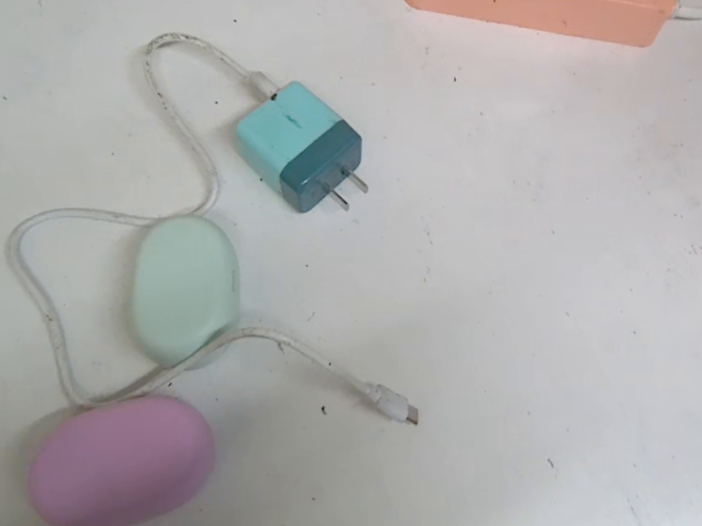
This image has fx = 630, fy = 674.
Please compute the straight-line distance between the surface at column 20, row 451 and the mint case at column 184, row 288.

Approximately 80 mm.

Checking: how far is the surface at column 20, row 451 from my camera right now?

Roughly 271 mm from the viewpoint.

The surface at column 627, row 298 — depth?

That's 296 mm.

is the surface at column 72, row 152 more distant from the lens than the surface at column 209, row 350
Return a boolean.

True

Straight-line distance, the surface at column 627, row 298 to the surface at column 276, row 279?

My estimate is 170 mm.

